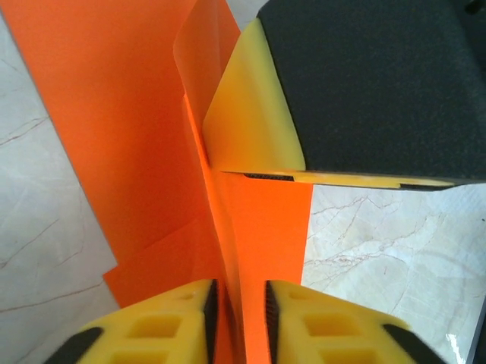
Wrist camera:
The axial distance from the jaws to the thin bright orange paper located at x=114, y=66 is 5.0 centimeters.
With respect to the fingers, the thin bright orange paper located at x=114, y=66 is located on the left.
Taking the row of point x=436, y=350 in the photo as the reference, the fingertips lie above it.
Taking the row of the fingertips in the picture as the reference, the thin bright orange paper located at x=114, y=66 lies above it.
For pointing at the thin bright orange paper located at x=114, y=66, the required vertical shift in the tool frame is up.
